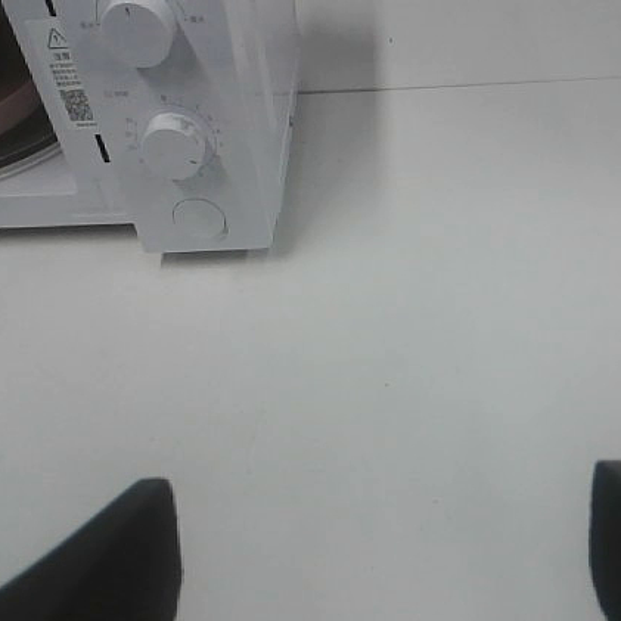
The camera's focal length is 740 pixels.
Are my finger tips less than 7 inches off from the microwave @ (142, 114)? no
